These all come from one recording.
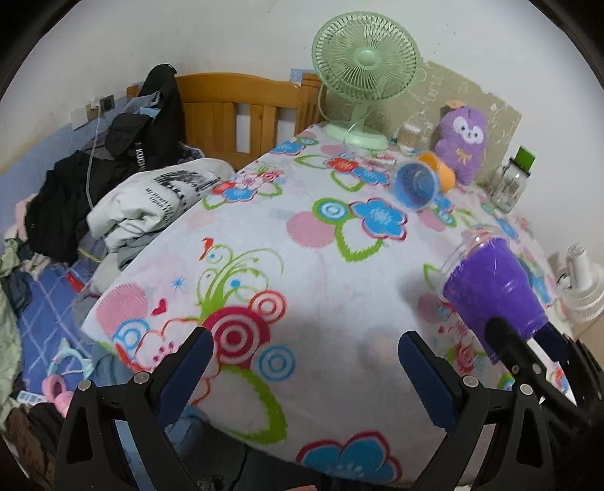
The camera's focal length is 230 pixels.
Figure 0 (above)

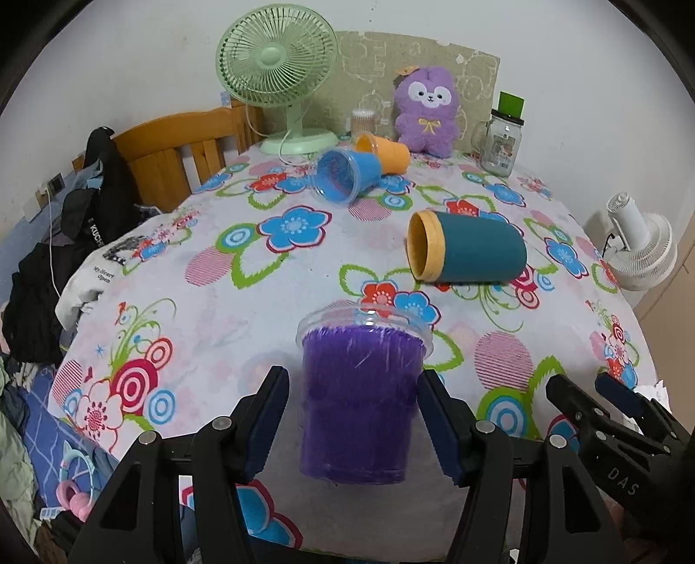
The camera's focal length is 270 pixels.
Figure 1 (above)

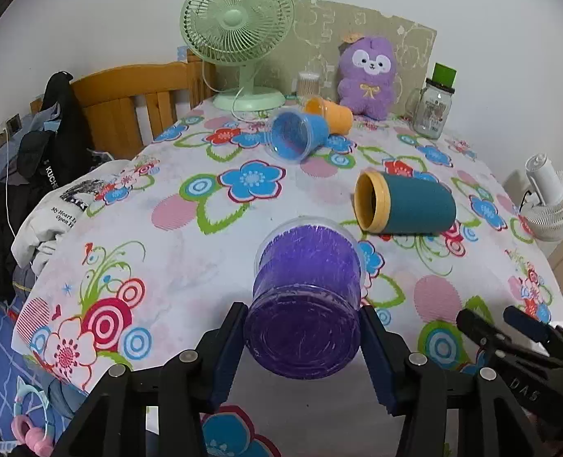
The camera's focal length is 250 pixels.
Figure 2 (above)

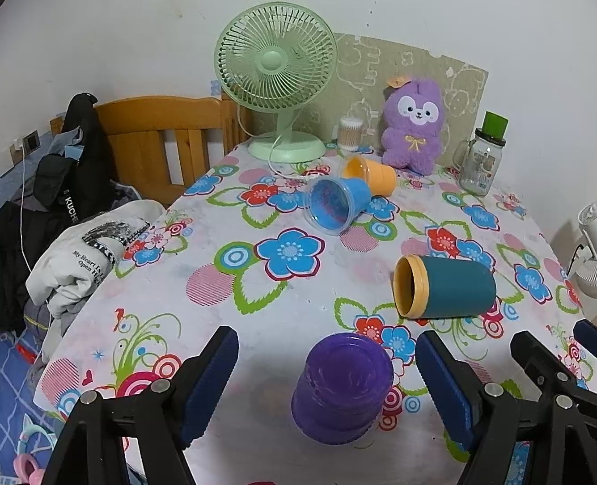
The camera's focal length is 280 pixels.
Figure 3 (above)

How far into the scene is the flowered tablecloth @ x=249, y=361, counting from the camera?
About 228 millimetres.
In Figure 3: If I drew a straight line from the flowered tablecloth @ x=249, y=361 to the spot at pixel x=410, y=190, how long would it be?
~424 millimetres
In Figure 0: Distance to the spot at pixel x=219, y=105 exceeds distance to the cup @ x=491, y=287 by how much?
It's 518 millimetres farther away.
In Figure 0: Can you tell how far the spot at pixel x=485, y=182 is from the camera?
Around 522 millimetres.
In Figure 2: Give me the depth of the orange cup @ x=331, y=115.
About 377 millimetres.
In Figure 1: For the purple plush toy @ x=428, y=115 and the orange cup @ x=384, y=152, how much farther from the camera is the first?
The purple plush toy @ x=428, y=115 is farther by 84 millimetres.
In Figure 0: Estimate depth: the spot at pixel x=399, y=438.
It's roughly 127 millimetres from the lens.
